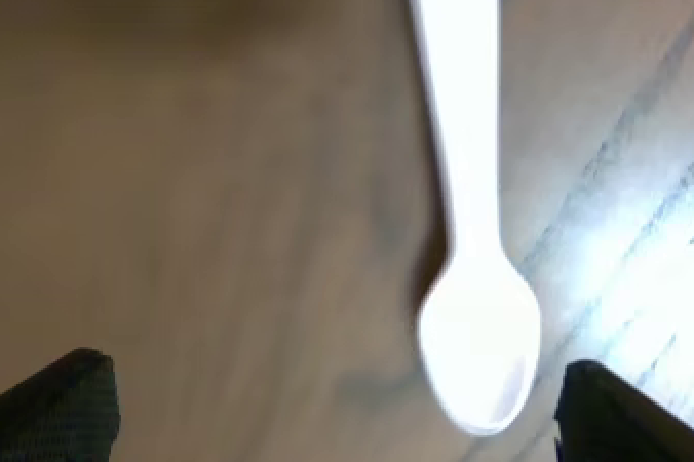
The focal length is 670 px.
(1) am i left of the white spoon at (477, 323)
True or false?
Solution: True.
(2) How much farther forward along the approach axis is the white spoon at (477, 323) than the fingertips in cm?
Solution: 9 cm.
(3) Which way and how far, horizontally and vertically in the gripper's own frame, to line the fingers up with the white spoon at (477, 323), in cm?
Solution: Right 4 cm; down 5 cm.
